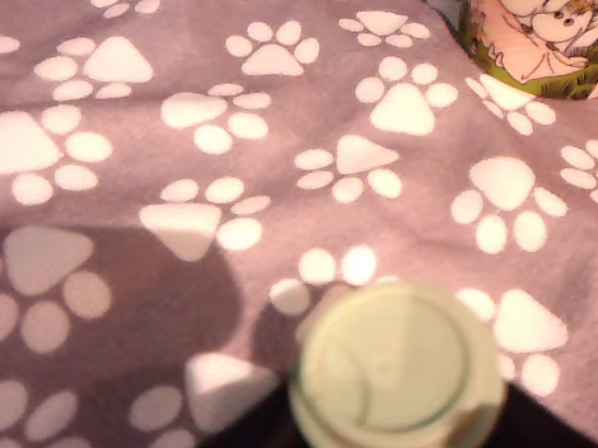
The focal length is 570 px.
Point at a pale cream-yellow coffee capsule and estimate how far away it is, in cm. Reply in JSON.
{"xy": [397, 377], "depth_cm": 8.9}
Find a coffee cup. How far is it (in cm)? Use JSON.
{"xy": [557, 7], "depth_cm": 18.0}
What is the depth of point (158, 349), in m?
0.13
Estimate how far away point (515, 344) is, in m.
0.15
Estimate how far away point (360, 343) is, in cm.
9.2
